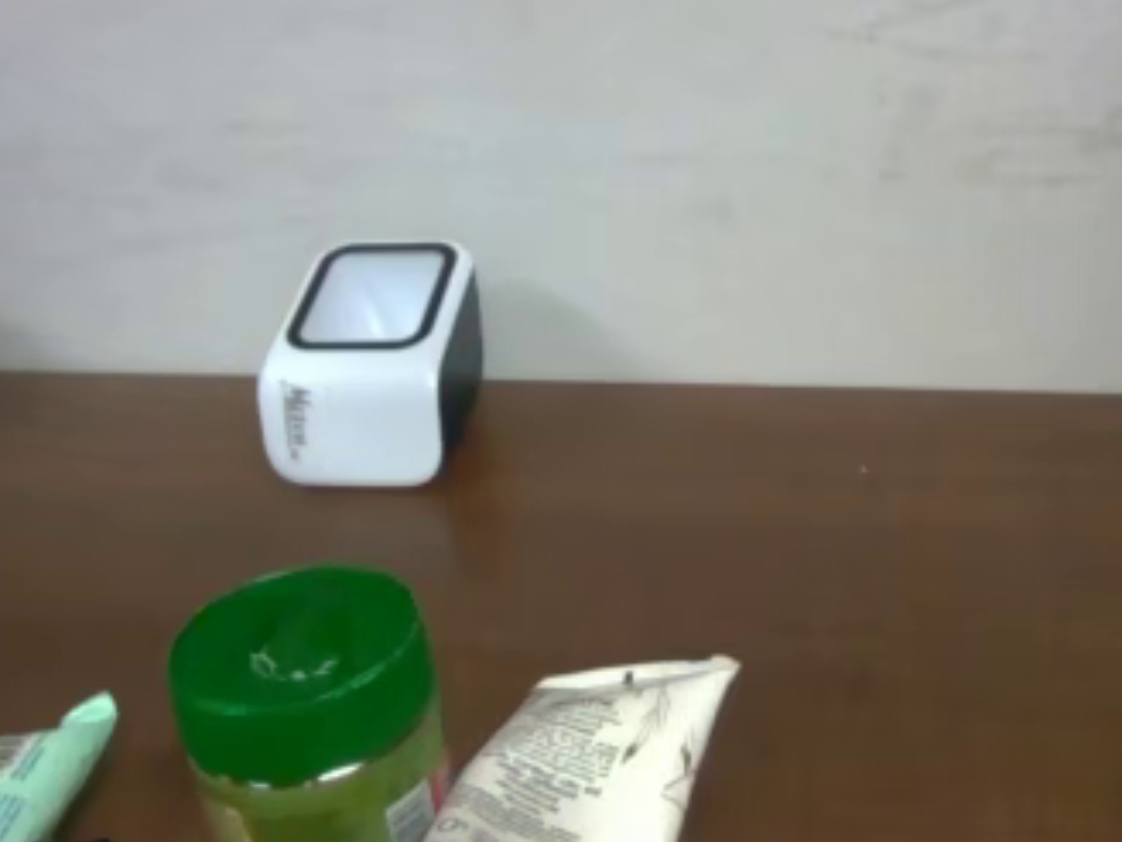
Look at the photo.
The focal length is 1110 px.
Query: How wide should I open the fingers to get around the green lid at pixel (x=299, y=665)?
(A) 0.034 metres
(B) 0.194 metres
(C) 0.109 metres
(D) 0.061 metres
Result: D
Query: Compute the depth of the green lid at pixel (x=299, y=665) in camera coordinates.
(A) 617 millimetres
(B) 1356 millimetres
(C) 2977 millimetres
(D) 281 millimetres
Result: D
